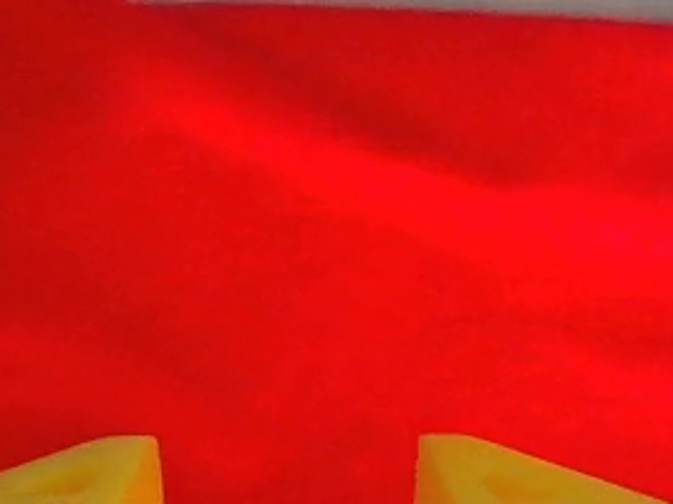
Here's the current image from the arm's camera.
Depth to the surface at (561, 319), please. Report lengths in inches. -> approximately 6.4 inches
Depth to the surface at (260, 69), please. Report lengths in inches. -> approximately 5.2 inches
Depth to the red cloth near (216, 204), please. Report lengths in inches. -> approximately 5.3 inches
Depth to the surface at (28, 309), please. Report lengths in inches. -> approximately 5.1 inches
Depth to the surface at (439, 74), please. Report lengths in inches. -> approximately 5.6 inches
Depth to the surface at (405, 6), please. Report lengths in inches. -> approximately 5.6 inches
